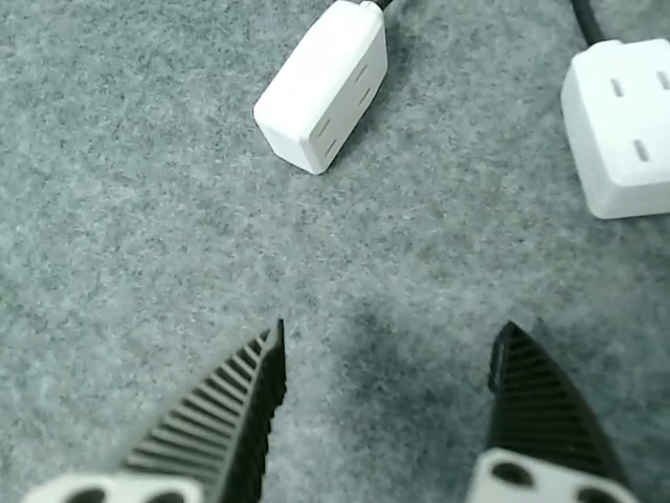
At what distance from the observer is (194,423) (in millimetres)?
88

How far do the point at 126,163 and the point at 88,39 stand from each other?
0.07 meters

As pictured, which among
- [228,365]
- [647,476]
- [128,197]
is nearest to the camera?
[228,365]

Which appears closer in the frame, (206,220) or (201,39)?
(206,220)

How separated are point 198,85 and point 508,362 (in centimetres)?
15.4

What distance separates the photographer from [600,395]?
0.439 feet

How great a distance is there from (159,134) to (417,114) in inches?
3.96

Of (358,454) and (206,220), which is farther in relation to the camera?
(206,220)

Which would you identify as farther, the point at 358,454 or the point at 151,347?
the point at 151,347

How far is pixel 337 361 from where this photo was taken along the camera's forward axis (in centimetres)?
15.1

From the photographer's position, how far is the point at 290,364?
154 mm

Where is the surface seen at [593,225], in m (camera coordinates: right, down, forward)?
(0.080, -0.008, 0.145)

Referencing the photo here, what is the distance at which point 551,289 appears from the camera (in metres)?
0.14

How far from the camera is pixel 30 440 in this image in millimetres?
166

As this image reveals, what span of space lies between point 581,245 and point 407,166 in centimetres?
6.0

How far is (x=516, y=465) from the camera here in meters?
0.08

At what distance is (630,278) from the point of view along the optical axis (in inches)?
5.50

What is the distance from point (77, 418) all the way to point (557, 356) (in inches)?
6.26

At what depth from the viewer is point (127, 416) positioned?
0.529 feet

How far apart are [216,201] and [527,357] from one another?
0.12 meters

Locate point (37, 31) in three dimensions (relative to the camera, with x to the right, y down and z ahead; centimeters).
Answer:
(-13.5, -10.1, 21.5)

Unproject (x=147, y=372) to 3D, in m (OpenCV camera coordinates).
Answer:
(-0.064, 0.042, 0.164)

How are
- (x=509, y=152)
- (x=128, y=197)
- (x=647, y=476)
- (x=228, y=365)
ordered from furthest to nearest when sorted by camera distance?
(x=128, y=197)
(x=509, y=152)
(x=647, y=476)
(x=228, y=365)
